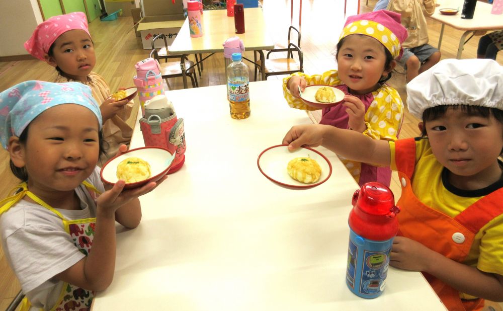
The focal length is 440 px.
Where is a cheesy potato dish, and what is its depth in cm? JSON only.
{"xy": [133, 170], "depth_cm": 92.7}
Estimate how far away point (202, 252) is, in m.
0.90
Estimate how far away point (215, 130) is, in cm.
133.9
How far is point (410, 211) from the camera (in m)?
0.99
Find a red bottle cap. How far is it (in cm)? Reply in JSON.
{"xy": [374, 212], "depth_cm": 70.3}
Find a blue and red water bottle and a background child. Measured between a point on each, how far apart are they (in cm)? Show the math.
Blue and red water bottle: pixel (370, 238), depth ~ 71.4 cm
Background child: pixel (361, 84), depth ~ 130.1 cm
Gap across the image ~ 37.0 cm
Depth gap = 130.1 - 71.4 = 58.7 cm
Total distance = sqrt(gap across the image**2 + depth gap**2) = sqrt(37.0**2 + 58.7**2) = 69.4 cm
